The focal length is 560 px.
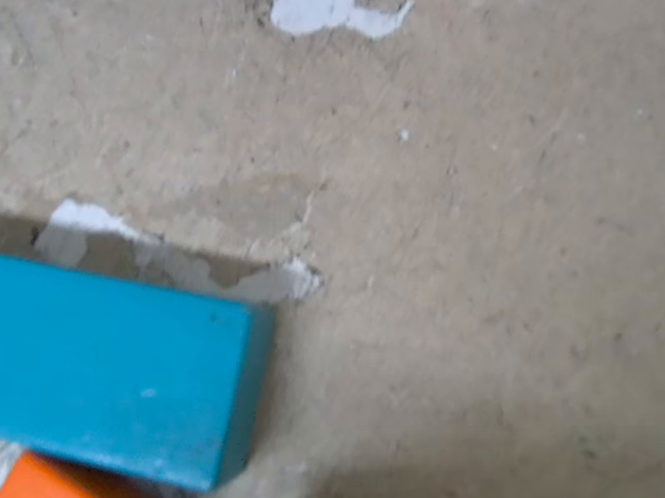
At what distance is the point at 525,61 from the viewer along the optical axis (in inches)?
4.60

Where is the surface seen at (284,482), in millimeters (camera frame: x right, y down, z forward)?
(-9, 40, 106)

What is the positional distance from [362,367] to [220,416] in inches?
1.10

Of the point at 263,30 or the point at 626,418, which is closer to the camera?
the point at 626,418

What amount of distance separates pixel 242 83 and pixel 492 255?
0.06 m

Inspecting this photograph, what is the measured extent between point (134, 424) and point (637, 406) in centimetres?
8.8

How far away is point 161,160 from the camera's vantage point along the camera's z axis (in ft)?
0.41

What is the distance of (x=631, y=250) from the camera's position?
106 millimetres

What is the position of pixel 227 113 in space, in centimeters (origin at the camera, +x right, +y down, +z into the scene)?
(-2.3, -2.8, 12.4)

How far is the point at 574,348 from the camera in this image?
104mm

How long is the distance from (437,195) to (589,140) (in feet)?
0.11

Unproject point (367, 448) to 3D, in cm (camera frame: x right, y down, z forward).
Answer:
(0.7, 3.4, 10.5)

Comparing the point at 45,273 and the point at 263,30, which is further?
the point at 263,30

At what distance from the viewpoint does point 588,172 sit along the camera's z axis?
110 mm

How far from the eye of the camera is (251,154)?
0.397 feet

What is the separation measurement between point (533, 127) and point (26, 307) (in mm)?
102

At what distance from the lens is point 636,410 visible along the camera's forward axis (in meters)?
0.10

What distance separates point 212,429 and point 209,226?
4.0cm

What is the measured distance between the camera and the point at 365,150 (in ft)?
0.39

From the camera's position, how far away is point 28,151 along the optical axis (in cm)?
12.9
